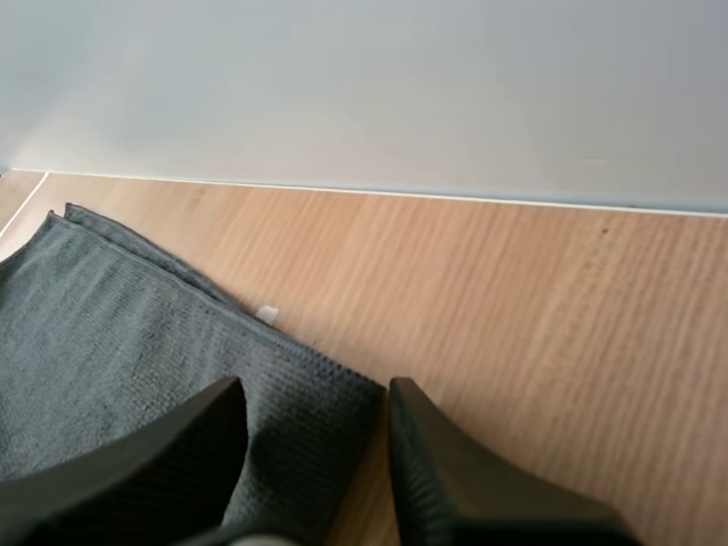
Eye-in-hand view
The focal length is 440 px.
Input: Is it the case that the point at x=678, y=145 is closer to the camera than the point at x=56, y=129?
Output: yep
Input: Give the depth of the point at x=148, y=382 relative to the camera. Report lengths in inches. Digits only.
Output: 7.0
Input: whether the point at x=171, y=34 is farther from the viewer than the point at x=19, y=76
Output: nope
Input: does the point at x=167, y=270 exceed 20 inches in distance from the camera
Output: nope
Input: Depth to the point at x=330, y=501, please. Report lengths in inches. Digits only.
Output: 4.4
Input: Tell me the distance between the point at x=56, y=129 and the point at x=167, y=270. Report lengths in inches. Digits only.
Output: 6.5
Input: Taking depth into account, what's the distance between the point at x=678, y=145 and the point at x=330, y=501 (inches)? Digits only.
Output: 4.5
